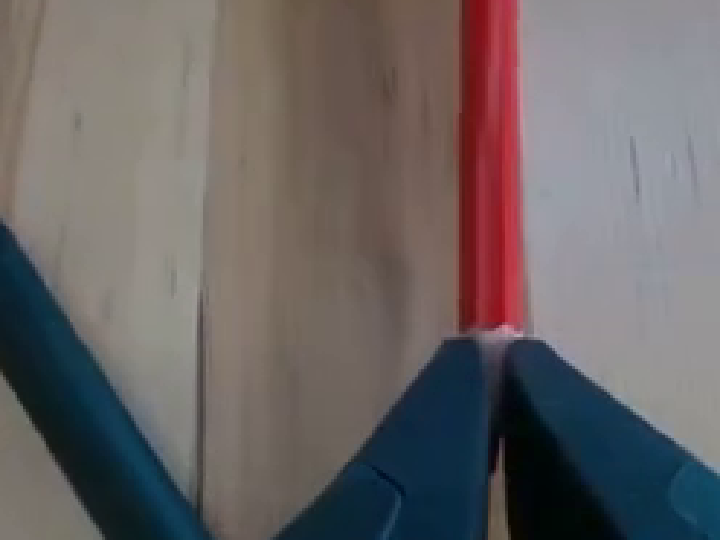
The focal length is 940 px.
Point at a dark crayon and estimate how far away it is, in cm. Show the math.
Location: (62, 393)
Edges: (23, 409), (96, 361)
Size in pixels = sqrt((96 - 23)**2 + (409 - 361)**2) = 87 px
Real size ~ 1.1 cm
Distance = focal length * real size / size in pixels = 940 * 1.1 / 87 = 11.9 cm
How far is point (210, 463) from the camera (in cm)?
11.6
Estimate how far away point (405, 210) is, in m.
0.128
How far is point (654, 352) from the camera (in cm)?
12.0
